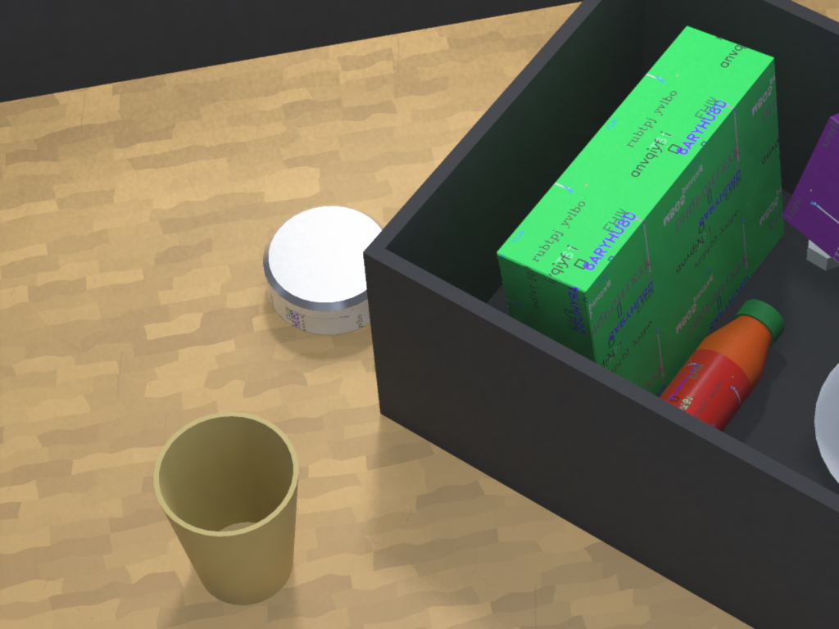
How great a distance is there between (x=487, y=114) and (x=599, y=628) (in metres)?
0.311

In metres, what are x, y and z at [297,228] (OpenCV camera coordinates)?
(-0.079, -0.056, 1.526)

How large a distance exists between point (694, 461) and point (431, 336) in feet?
0.584

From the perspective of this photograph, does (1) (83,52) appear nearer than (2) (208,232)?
No

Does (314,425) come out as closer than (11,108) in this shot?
Yes

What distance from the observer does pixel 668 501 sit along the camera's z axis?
1.336 m

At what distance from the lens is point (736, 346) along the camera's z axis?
1444 mm

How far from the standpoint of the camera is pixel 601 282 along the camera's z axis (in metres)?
1.333

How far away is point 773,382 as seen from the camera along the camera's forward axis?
1.478 m

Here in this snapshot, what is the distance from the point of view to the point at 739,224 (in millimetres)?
1468

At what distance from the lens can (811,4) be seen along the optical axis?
1664 millimetres

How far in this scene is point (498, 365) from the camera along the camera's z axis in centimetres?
134.2

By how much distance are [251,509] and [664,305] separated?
0.278m

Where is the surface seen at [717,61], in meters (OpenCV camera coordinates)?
(0.180, -0.153, 1.419)

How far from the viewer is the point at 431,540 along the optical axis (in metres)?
1.428

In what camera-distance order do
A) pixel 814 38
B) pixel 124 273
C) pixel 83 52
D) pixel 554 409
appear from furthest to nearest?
pixel 83 52, pixel 124 273, pixel 814 38, pixel 554 409

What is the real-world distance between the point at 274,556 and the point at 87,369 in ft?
0.728
